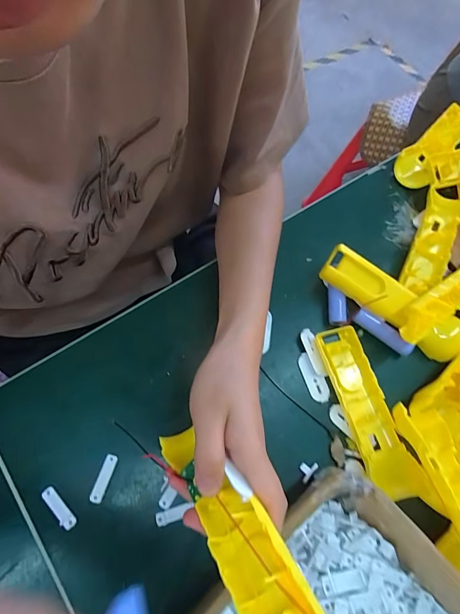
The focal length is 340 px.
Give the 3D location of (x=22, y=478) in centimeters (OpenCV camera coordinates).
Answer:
(-17.8, 14.7, 29.2)

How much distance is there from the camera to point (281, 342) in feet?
1.17

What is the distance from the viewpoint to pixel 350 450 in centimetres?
32.4

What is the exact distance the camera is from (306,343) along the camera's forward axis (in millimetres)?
354

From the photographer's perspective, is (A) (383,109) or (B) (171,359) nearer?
(B) (171,359)

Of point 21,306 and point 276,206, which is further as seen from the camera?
point 276,206

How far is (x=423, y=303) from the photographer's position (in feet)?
0.99

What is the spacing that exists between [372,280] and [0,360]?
482 millimetres

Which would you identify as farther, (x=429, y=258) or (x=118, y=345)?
(x=429, y=258)

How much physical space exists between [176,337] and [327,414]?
17.0 centimetres

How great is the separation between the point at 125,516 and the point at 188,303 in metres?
0.20

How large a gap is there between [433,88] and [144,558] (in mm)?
1003

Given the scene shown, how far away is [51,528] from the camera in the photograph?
278 millimetres

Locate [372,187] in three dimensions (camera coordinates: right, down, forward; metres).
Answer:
(0.187, -0.157, 0.447)

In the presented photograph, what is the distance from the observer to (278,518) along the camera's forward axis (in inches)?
8.30

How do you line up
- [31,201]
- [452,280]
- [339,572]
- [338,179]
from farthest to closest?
[338,179] → [452,280] → [339,572] → [31,201]

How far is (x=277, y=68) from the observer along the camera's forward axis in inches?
9.98

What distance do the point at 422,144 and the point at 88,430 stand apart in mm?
522

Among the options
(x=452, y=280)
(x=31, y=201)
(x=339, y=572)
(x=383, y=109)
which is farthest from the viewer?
(x=383, y=109)

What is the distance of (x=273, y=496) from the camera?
216mm

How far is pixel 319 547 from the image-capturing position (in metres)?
0.25

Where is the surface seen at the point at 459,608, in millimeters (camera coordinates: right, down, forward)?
(156, 205, 230)

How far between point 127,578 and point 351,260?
349 mm
